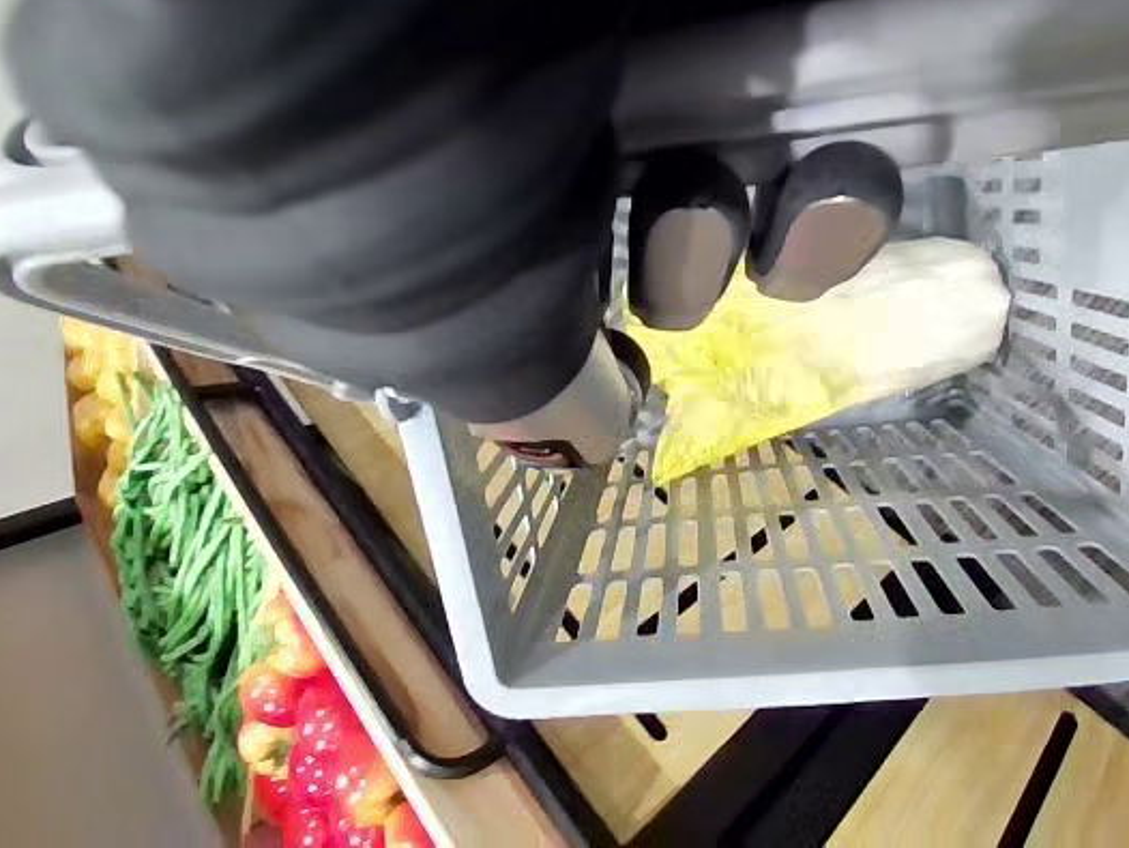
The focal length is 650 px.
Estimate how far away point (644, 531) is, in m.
0.335
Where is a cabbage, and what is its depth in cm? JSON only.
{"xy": [816, 344], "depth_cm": 34.0}
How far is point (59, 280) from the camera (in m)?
0.127
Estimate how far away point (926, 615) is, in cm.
25.7
